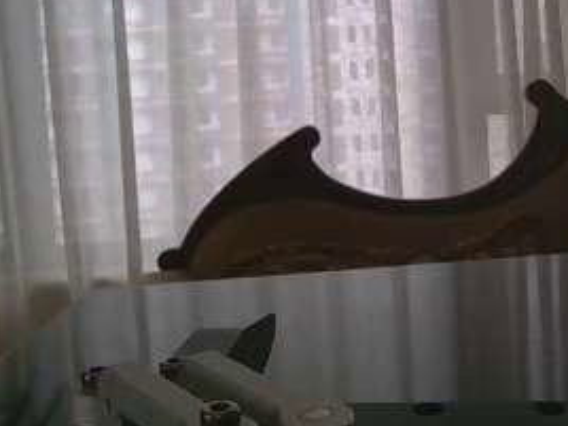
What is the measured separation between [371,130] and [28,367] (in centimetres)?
203.3

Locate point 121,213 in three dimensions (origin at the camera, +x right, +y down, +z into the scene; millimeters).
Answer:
(-456, -6, 2522)

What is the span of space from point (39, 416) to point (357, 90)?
210.1 centimetres

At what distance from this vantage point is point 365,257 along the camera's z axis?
1721mm

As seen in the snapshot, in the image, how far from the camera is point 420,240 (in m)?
1.805

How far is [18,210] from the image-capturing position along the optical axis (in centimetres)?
255.7

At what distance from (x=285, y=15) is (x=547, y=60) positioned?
2.627 ft

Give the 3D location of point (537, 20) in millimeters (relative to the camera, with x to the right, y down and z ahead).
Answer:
(760, -582, 2409)

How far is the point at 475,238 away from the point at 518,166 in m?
0.257

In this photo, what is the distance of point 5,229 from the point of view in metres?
2.565

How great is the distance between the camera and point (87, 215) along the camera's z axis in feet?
8.294

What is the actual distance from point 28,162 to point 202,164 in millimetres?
492

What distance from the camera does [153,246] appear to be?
8.229ft

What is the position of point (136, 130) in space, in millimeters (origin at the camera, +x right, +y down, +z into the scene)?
(-415, -242, 2491)

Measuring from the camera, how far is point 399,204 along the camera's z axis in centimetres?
188.8

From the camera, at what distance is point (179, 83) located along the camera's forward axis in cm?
246.9

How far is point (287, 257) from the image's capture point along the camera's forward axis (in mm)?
1690

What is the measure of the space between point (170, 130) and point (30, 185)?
1.404ft
